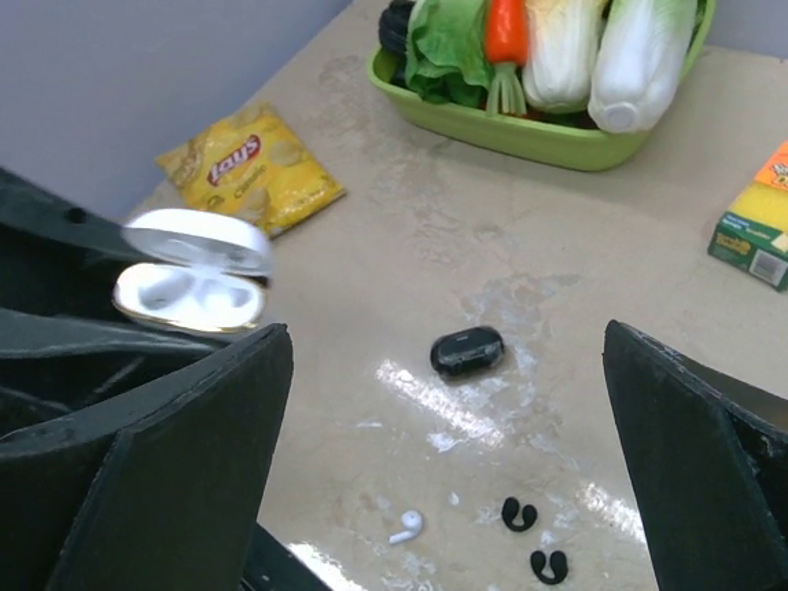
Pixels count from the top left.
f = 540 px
Which side of the fingers is the white earbud near column 413, row 522 on, and how far over (centimetres)?
Left: 2.7 cm.
Does the lid near column 184, row 237 lie on the left-hand or right-hand side of the gripper?
Left.
What's the sideways correction so the jaws line up with the white charging case near column 197, row 292 (centimetres)?
Left: 8.9 cm.
In the direction the gripper is pointing, how far off is the white charging case near column 197, row 292 (centimetres)?
3.4 cm.
Given the gripper's current pointing direction, how far ahead of the fingertips is the lid near column 184, row 237 (centimetres)?
4.5 cm.
Tell me the along-axis distance from the gripper's tips to the white earbud near column 413, row 522. (Unit: centimetres)
3.5 cm.
